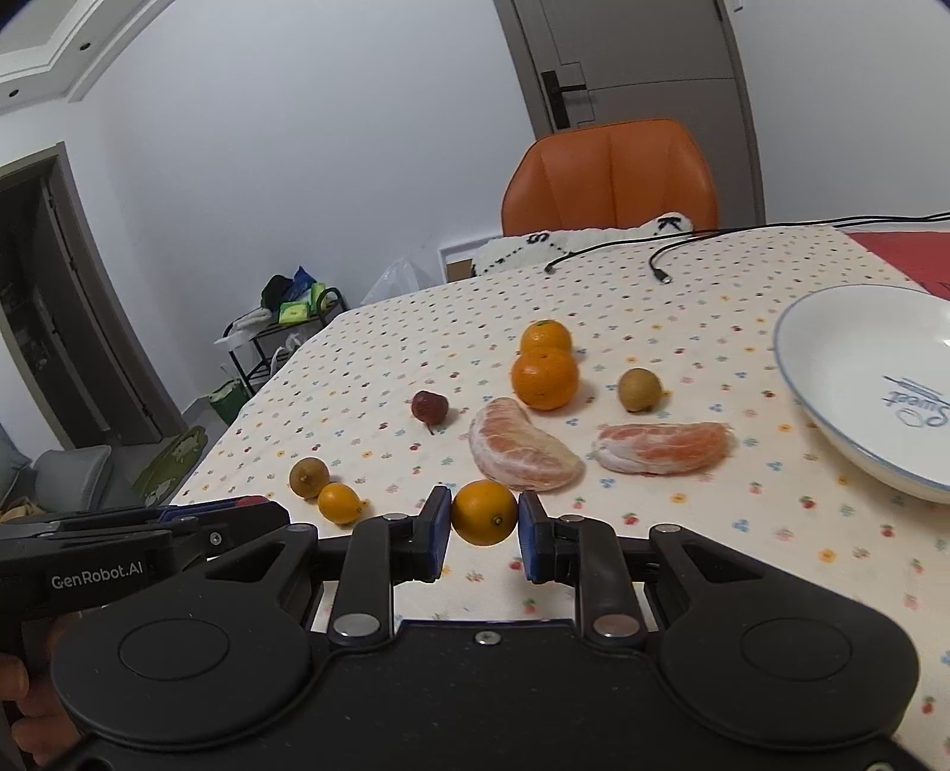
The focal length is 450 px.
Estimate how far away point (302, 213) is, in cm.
175.5
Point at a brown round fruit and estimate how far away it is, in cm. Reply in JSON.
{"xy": [308, 475], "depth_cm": 26.7}
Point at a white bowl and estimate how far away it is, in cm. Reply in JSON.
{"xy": [862, 354], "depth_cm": 21.9}
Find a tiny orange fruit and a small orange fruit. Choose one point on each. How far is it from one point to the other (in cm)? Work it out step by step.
Tiny orange fruit: pixel (483, 507), depth ~ 12.7 cm
Small orange fruit: pixel (542, 373), depth ~ 27.3 cm
Difference in the image plane ~ 5.7 cm
Depth difference = 27.3 - 12.7 = 14.6 cm
Straight-line distance = sqrt(difference in the image plane**2 + depth difference**2) = sqrt(5.7**2 + 14.6**2) = 15.7 cm
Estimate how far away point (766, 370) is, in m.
0.255
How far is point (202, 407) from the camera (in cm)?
245.5
